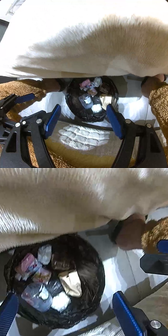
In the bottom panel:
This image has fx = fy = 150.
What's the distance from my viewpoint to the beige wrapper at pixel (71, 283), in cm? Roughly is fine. It's 45 cm away.
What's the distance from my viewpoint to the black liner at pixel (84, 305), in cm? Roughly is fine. It's 39 cm away.
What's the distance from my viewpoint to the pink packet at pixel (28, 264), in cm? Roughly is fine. It's 42 cm away.
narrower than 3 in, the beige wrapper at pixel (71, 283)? yes
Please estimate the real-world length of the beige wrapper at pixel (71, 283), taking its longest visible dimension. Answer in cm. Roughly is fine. It's about 8 cm long.
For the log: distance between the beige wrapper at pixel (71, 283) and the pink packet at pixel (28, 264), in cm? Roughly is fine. It comes to 14 cm.
